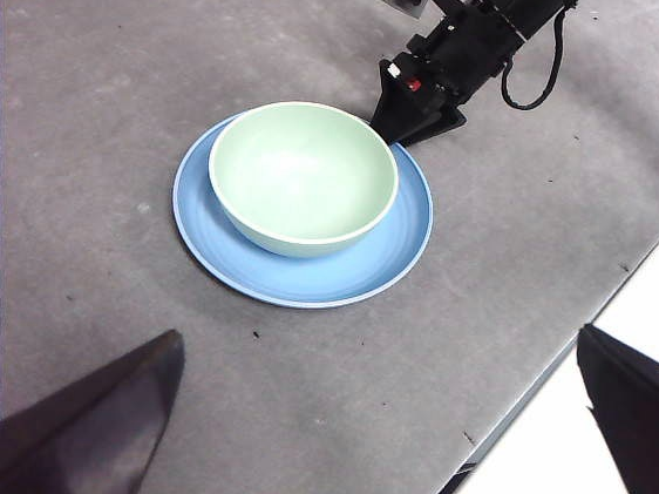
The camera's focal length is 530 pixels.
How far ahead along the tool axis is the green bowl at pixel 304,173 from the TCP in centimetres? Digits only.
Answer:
32.7
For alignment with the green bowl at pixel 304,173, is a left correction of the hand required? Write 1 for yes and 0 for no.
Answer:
1
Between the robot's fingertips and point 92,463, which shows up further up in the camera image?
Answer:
the robot's fingertips
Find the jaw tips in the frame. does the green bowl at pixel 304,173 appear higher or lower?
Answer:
higher
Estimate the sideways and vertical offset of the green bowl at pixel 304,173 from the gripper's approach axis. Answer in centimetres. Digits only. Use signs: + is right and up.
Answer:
(-6.8, -5.4)
